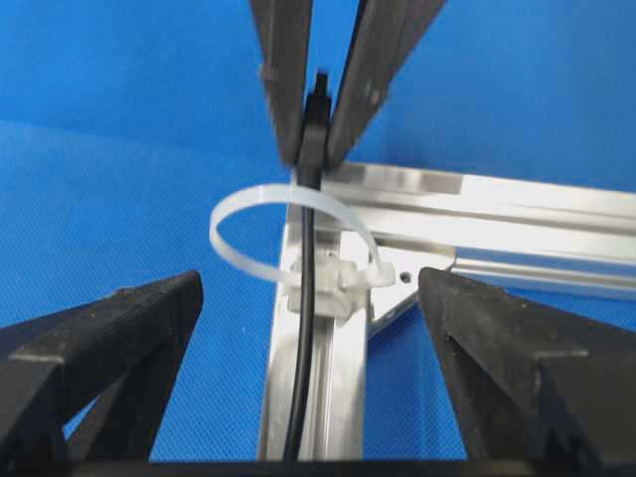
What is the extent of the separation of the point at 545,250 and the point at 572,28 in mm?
149

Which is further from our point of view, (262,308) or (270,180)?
(270,180)

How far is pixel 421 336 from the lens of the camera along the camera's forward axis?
22.6 cm

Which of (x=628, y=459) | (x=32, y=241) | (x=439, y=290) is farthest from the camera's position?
(x=32, y=241)

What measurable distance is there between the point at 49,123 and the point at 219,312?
10.7 cm

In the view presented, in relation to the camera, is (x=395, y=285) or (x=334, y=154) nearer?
(x=334, y=154)

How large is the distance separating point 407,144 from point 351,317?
0.323 feet

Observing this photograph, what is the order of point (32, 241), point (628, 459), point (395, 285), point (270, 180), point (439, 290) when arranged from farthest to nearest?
point (270, 180), point (32, 241), point (395, 285), point (439, 290), point (628, 459)

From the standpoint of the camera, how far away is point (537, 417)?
0.296 ft

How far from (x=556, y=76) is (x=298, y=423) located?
0.20m

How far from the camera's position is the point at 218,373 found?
0.703 ft

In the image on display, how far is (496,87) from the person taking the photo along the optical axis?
285 mm

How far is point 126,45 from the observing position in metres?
0.28

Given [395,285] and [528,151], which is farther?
[528,151]

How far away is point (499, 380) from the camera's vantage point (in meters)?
0.10

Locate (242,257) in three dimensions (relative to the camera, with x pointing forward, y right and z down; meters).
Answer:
(0.183, -0.020, 0.003)

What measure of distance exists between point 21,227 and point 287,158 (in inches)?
4.46

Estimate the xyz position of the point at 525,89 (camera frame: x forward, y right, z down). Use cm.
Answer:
(28.6, 9.3, -7.0)

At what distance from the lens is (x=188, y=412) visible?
8.16 inches

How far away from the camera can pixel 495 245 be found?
0.696ft

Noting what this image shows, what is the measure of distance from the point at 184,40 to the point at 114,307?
19.4cm

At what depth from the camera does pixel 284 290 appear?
198 millimetres

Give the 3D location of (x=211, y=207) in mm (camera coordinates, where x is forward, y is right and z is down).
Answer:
(244, -39, -15)
